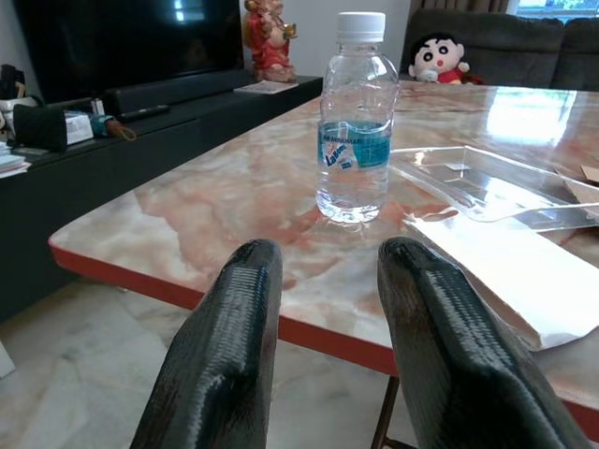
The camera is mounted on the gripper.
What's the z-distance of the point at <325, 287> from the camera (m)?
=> 0.222 m.
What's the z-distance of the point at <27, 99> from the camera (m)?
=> 1.139 m.
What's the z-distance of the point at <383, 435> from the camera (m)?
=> 0.679 m.
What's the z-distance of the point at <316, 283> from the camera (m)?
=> 0.226 m.
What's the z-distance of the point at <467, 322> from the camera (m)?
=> 0.061 m.
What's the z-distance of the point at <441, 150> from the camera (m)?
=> 0.397 m.
